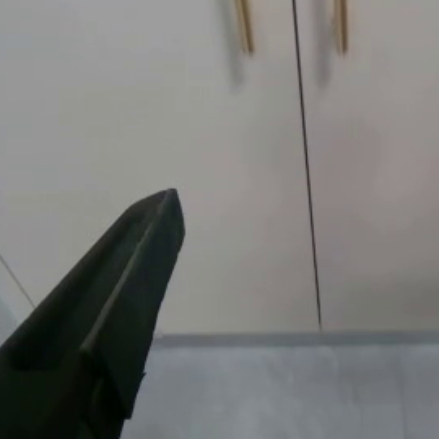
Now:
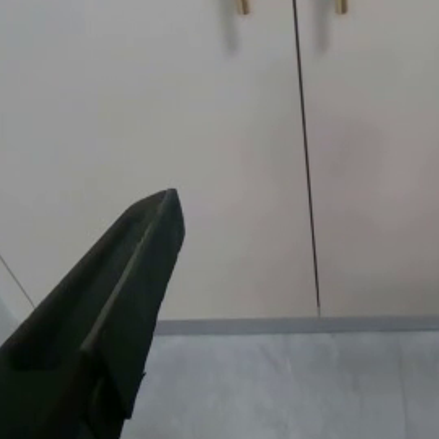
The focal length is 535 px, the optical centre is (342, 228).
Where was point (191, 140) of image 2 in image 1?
[197, 166]
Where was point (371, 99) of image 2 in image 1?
[370, 128]
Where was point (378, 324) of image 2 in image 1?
[377, 337]
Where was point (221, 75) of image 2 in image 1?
[227, 106]
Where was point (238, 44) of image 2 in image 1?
[243, 78]
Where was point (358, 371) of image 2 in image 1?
[358, 383]
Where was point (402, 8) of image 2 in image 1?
[399, 45]
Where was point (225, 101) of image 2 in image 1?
[230, 130]
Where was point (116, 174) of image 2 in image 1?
[125, 198]
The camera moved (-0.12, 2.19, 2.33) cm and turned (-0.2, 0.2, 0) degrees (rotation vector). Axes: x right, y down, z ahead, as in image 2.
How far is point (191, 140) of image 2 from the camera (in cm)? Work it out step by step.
Same point in image 1: (197, 166)
Lens distortion: small
With the camera's turn undone = (197, 166) rotated by (0.2, -0.2, 0) degrees = (195, 164)
Disparity in y = 164 − 140 = 24 px
Pixels from centre = 164 − 228 = -64 px
Depth = (focal length × move down − pixels from centre × move ahead) / disparity = (535 × 2.19 − (-64) × 2.33) / 24 = (1171.65 − (-149.12)) / 24 = 1320.77 / 24 = 55.0 cm
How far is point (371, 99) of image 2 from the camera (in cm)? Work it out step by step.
Same point in image 1: (370, 128)
Lens distortion: small
With the camera's turn undone = (370, 128) rotated by (0.2, -0.2, 0) degrees = (368, 126)
Disparity in y = 126 − 99 = 27 px
Pixels from centre = 126 − 228 = -102 px
Depth = (focal length × move down − pixels from centre × move ahead) / disparity = (535 × 2.19 − (-102) × 2.33) / 27 = (1171.65 − (-237.66)) / 27 = 1409.31 / 27 = 52.2 cm
